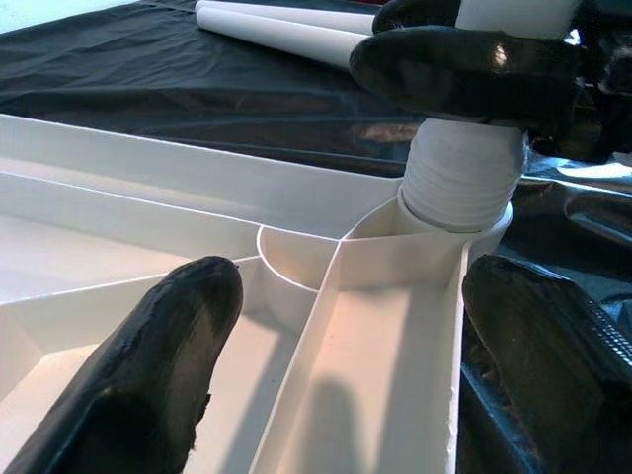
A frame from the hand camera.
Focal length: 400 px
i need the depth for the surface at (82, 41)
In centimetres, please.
It's 54.0 centimetres away.
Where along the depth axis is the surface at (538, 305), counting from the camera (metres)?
Somewhere near 0.072 metres.
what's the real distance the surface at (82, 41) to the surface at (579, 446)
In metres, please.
approx 0.665 metres
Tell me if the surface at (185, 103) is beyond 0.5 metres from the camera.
nope
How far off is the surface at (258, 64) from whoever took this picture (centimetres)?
The surface at (258, 64) sits about 44.3 centimetres away.
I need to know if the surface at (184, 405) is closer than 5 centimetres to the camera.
nope
